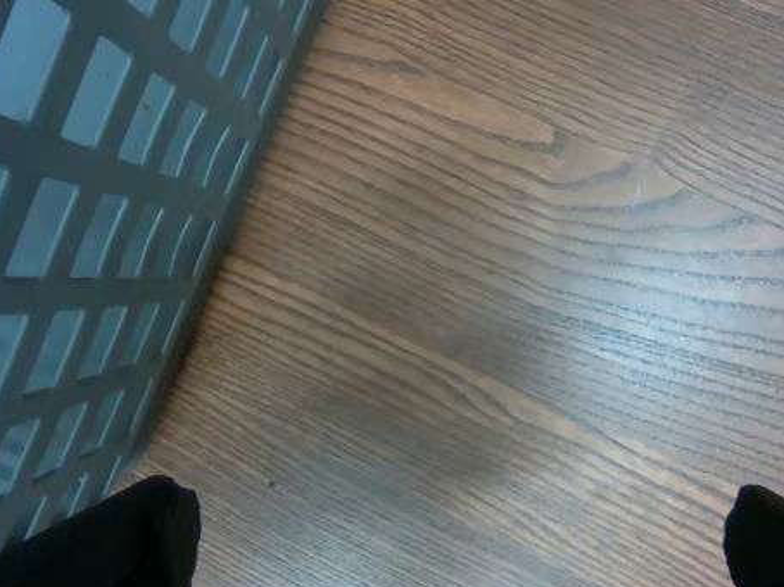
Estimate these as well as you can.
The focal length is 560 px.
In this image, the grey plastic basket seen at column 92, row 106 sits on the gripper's left.
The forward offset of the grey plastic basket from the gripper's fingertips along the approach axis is 7.5 centimeters.
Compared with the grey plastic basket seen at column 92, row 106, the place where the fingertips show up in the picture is lower.
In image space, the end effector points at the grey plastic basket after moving up.
